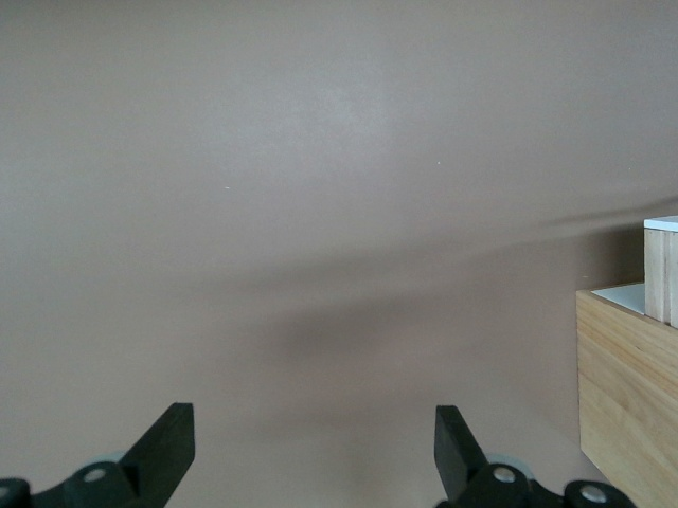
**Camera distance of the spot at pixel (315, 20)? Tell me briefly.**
The spot at pixel (315, 20) sits 49.2 centimetres from the camera.

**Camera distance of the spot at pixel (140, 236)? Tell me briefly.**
The spot at pixel (140, 236) sits 54.1 centimetres from the camera.

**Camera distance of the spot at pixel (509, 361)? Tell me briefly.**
The spot at pixel (509, 361) sits 59.3 centimetres from the camera.

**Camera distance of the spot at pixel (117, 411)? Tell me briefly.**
The spot at pixel (117, 411) sits 59.0 centimetres from the camera.

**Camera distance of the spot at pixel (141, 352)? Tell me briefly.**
The spot at pixel (141, 352) sits 57.4 centimetres from the camera.

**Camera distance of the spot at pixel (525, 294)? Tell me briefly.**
The spot at pixel (525, 294) sits 57.6 centimetres from the camera.

